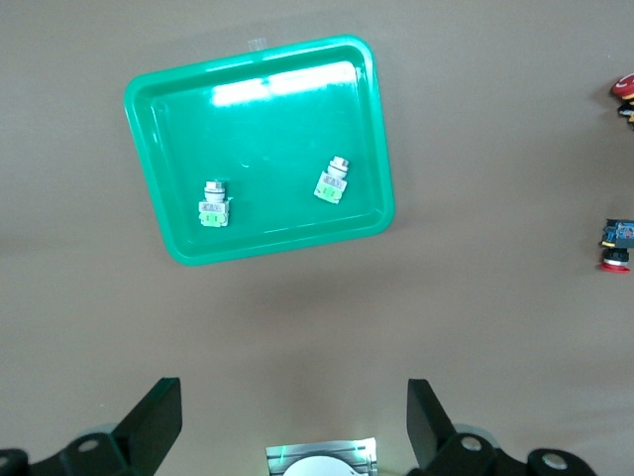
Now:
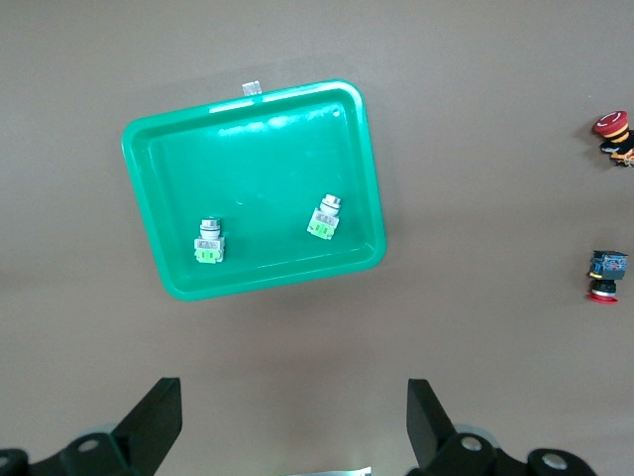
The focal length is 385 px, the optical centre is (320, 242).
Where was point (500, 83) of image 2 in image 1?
[516, 42]
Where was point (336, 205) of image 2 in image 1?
[344, 168]
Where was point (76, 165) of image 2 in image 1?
[78, 124]
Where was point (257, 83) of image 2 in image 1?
[263, 40]
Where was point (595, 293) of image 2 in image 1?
[607, 262]
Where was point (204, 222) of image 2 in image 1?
[209, 184]
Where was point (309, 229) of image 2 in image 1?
[316, 192]
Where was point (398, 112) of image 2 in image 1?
[409, 71]
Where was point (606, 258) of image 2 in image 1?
[620, 226]
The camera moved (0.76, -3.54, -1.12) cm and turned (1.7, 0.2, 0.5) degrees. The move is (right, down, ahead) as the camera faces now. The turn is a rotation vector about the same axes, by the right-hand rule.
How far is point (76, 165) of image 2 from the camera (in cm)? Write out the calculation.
In image 1: (78, 124)
Lens distortion: small
With the camera's turn undone = (78, 124) rotated by (-1.7, -0.2, -0.5) degrees = (77, 138)
Shift in y = 138 - 165 = -27 px
Pixels from centre = 138 - 242 = -104 px
Depth = (focal length * move down - pixels from centre * move ahead) / shift = (385 * (-3.54) - (-104) * (-1.12)) / (-27) = (-1362.9 - 116.48) / (-27) = -1479.38 / (-27) = 54.8 cm
